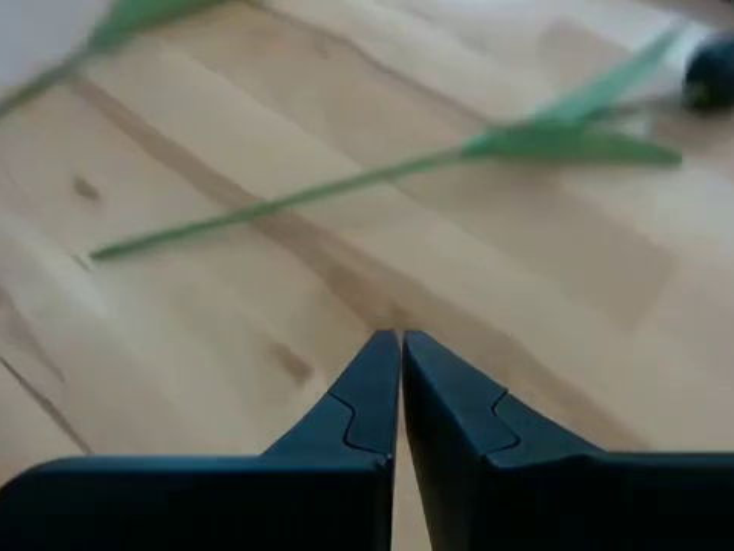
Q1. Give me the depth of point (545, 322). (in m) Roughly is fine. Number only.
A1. 0.21

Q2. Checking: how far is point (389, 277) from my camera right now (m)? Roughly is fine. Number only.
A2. 0.22

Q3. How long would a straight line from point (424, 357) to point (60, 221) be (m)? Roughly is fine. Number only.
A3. 0.23

